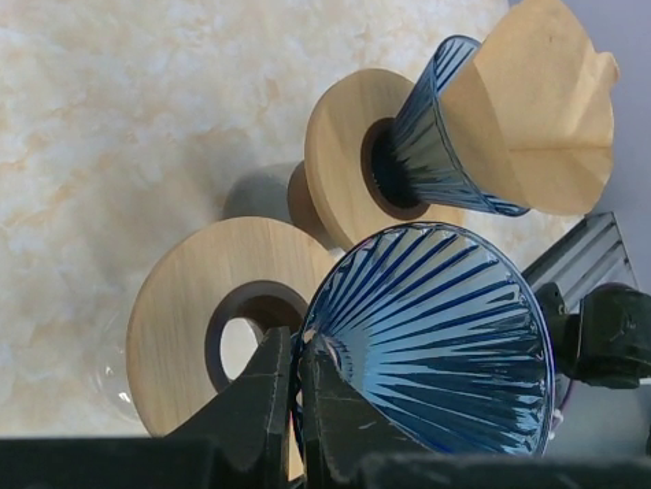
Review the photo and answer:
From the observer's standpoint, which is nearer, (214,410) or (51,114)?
(214,410)

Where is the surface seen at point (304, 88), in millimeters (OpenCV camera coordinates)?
(-19, -135, 473)

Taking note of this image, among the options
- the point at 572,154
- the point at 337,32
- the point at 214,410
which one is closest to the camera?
the point at 214,410

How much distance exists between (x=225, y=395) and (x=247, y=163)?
1.125ft

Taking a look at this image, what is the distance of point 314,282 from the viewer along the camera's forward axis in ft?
0.842

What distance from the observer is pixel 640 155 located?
74.6 cm

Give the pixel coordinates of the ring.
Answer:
[182,340]

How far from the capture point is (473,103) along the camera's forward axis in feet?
0.730

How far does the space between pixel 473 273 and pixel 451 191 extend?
0.354ft

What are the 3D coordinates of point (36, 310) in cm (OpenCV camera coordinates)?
(-17.4, 3.9, 30.8)

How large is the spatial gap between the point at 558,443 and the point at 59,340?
556 millimetres

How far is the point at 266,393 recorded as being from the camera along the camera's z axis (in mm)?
95

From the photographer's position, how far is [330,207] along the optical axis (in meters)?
0.278

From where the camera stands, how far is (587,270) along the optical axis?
732 millimetres

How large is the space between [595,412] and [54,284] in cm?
65.5

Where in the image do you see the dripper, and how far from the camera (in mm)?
(428, 340), 170 mm

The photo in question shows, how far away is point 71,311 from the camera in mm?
320

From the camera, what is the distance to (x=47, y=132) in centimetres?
33.0

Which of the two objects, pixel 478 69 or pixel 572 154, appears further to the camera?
pixel 572 154
